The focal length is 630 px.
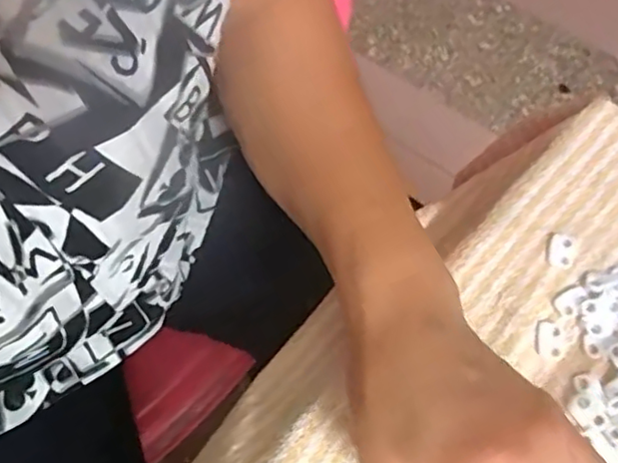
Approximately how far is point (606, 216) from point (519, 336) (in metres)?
0.09

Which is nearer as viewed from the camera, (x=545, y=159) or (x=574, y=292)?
(x=574, y=292)

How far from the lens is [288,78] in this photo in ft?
1.02

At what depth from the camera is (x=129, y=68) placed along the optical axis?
21.8cm

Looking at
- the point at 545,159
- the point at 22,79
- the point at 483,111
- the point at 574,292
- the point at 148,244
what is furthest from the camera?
the point at 483,111

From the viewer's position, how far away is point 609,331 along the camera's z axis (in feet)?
1.03

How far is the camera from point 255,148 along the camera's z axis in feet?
1.08

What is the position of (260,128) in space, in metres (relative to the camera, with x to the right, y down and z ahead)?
(-0.025, -0.053, 0.320)

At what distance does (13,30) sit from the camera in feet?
0.63

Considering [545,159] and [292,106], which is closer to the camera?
[292,106]

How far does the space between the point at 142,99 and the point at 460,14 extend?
93.7 cm

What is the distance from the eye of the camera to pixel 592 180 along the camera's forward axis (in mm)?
353

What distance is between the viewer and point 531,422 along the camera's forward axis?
22.5 cm

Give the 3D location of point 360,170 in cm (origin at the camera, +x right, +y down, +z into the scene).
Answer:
(2.4, -2.8, 29.0)

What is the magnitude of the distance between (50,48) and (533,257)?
0.25 metres

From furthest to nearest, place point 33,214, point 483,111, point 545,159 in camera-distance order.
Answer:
point 483,111 → point 545,159 → point 33,214

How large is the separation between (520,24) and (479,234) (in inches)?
33.28

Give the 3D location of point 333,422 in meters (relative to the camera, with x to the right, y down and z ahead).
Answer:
(0.011, 0.089, 0.292)

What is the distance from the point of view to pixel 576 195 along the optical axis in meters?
0.35

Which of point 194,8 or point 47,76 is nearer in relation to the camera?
point 47,76

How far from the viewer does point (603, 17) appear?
1756mm

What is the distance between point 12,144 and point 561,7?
1.79 m

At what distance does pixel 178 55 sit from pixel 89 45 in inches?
1.60
